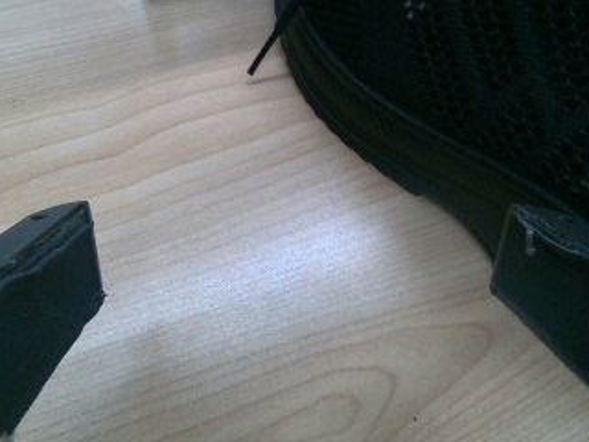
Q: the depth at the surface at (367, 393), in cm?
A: Roughly 12.0 cm.
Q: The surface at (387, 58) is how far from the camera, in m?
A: Roughly 0.136 m.
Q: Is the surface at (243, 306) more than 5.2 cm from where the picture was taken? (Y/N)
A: Y.
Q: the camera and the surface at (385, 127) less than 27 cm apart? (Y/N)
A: Y.
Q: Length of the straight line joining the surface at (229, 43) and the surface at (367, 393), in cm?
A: Roughly 15.9 cm.
